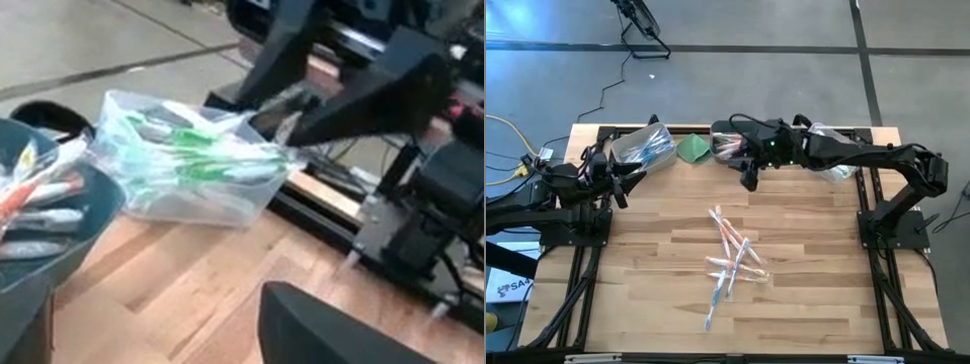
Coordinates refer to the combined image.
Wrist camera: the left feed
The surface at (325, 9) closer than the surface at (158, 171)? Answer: yes
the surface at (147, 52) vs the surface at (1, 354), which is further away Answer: the surface at (147, 52)
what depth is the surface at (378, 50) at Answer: around 36.8 cm
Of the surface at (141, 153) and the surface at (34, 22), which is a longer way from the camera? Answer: the surface at (34, 22)
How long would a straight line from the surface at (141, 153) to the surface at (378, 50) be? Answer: around 35.0 cm
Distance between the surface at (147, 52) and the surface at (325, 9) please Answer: around 421.3 cm
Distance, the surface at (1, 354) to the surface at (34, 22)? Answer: around 427.3 cm
